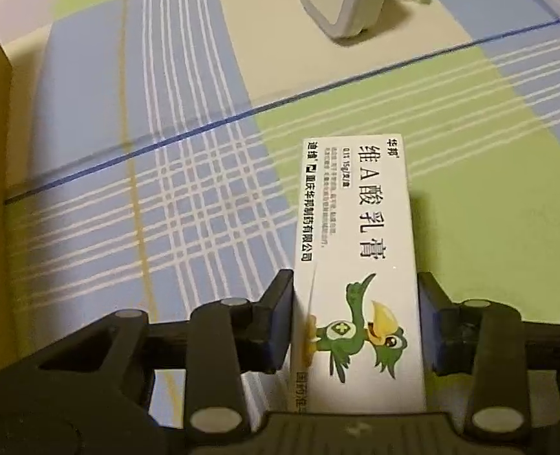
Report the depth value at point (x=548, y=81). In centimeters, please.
Depth: 24.7 centimeters.

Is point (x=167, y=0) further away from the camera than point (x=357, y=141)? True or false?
True

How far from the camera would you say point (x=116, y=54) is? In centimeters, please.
About 31.1 centimeters from the camera.

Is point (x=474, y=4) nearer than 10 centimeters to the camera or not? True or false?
False

